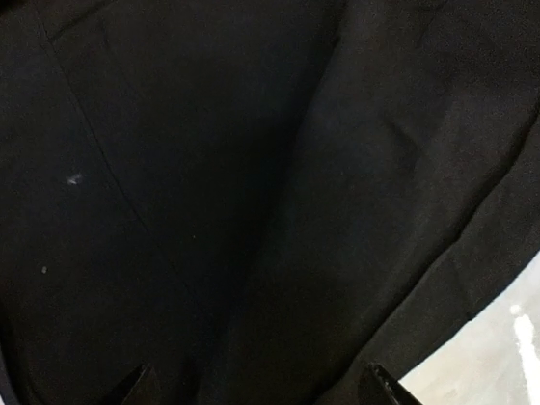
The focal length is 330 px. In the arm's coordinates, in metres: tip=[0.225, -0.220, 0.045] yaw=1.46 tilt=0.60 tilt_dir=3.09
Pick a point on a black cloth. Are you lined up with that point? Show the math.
Black cloth: at (253, 193)
Where the gripper would land if lowered straight down: (262, 356)
Error right in the picture ~ -0.005 m
Error up in the picture ~ 0.068 m
Picture right, in the arm's axes = (cos(yaw), sin(yaw)) = (cos(1.46), sin(1.46)) = (0.111, 0.994)
Picture up, in the arm's axes = (-sin(yaw), cos(yaw)) = (-0.994, 0.111)
Move = error right * picture right + error up * picture up = -0.005 * (0.111, 0.994) + 0.068 * (-0.994, 0.111) = (-0.068, 0.003) m
New position = tip + move = (0.225, -0.220) + (-0.068, 0.003) = (0.157, -0.217) m
Distance to move = sqrt((-0.068)**2 + 0.003**2) = 0.068 m
Lined up (within 0.02 m)? 0.068 >= 0.02, so no
